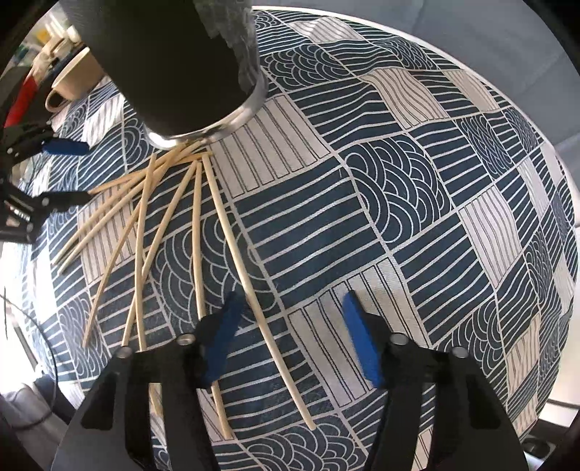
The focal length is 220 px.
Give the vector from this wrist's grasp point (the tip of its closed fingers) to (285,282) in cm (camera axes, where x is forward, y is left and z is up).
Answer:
(0.1, 0.4, 1.2)

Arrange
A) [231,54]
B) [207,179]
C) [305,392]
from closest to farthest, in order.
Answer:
[231,54]
[305,392]
[207,179]

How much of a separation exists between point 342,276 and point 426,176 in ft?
0.334

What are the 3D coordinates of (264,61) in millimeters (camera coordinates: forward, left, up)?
(169, 25, 181)

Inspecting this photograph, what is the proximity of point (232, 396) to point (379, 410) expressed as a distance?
0.330 feet

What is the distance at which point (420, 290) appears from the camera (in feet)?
0.415

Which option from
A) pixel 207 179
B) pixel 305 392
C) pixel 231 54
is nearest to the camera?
pixel 231 54

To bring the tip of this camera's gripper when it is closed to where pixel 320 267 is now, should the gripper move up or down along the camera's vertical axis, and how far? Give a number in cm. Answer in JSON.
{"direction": "up", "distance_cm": 2.1}

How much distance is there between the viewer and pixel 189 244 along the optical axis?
13.5 centimetres

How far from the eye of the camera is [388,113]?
15.3cm

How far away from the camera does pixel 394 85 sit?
16.1cm

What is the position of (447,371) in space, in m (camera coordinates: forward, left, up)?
(0.055, -0.057, -0.047)

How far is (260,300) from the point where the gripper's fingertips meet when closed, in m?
0.018

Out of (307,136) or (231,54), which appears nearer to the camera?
(231,54)

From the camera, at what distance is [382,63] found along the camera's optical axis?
16.7 centimetres

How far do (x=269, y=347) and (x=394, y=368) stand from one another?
0.258ft

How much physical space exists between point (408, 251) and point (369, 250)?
29 millimetres

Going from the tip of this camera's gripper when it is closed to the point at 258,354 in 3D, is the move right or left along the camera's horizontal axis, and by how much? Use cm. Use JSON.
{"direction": "left", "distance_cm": 2.0}

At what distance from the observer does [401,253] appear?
0.131 m

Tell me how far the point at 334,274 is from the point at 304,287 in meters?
0.020

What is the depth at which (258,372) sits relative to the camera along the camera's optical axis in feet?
0.391

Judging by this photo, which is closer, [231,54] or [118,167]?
[231,54]

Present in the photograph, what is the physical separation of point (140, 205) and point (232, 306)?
10.8 centimetres

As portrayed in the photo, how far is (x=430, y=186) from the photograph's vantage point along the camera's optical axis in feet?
0.460

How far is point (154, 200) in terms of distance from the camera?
141mm

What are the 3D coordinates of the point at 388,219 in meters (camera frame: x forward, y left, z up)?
(0.136, -0.065, 0.014)

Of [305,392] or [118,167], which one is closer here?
[305,392]
